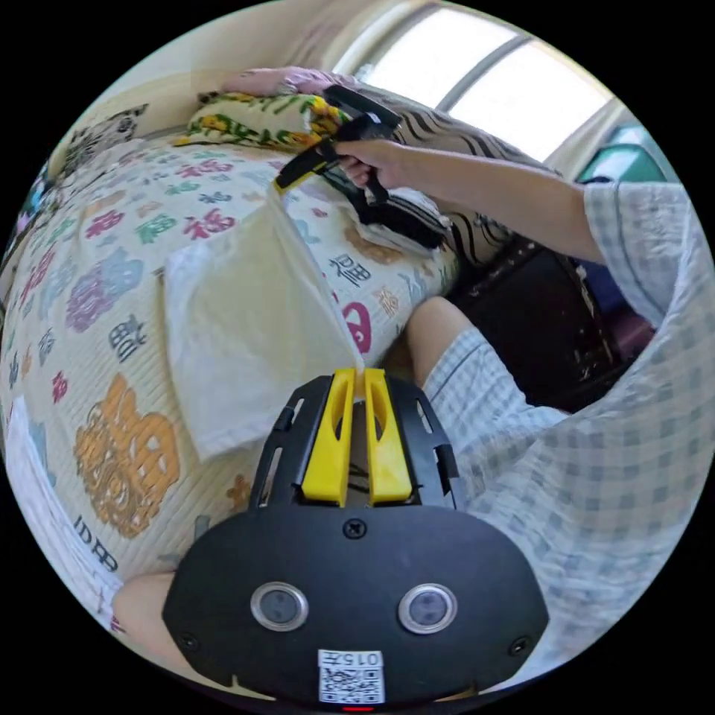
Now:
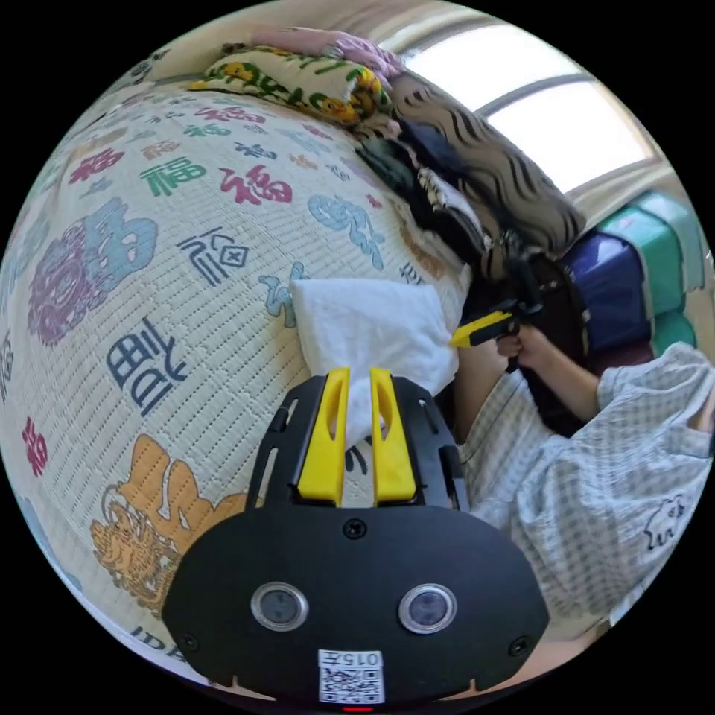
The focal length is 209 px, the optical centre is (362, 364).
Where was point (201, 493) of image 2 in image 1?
[138, 406]
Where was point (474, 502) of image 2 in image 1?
hidden
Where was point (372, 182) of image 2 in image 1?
[326, 197]
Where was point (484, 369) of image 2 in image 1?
[436, 342]
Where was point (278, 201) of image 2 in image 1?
[222, 232]
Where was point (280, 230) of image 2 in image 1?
[219, 252]
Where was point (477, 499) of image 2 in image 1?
hidden
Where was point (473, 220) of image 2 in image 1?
[416, 202]
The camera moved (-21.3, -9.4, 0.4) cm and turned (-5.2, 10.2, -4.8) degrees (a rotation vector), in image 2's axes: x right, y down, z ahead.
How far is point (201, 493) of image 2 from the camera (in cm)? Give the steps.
In image 1: (138, 406)
Lens distortion: too large to triangulate
Depth by eye ≈ 12.7 cm
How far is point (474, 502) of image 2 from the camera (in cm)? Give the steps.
In image 1: hidden, so can't triangulate
Depth by eye ≈ 31.7 cm
